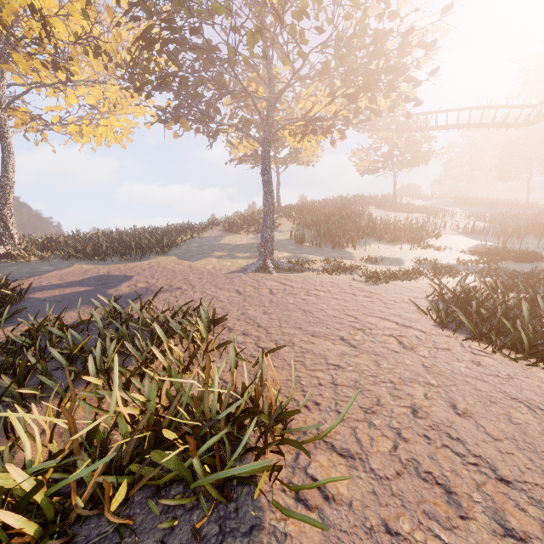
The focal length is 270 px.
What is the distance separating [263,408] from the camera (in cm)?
362

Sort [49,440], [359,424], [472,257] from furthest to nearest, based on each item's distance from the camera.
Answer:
[472,257], [359,424], [49,440]

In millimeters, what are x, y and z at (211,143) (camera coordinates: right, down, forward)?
(-4175, -8847, 18688)

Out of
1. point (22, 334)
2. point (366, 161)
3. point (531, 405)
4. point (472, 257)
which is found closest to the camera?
point (531, 405)

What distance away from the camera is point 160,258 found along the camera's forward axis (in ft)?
52.3

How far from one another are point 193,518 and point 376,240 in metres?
20.6

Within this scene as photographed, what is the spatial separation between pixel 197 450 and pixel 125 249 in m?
15.2

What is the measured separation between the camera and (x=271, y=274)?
41.8 feet

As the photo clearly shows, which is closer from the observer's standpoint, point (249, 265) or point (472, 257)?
point (249, 265)

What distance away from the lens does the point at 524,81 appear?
48469 millimetres

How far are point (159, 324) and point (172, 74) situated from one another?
455 inches

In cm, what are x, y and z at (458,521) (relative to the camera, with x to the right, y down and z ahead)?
(187, 250, 272)

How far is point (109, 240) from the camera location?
18125mm

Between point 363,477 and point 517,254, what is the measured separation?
61.4 feet

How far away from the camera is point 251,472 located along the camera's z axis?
2.73 m

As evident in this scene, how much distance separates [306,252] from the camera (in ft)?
57.1

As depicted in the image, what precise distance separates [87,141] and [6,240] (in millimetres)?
9664

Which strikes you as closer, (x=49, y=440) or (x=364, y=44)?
(x=49, y=440)

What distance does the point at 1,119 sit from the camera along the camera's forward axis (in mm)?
15156

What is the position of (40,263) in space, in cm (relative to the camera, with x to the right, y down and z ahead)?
(-1233, -48, 1448)

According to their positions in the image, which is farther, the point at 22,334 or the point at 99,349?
the point at 22,334

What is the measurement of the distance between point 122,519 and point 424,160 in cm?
3577

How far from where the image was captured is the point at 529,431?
12.4 feet
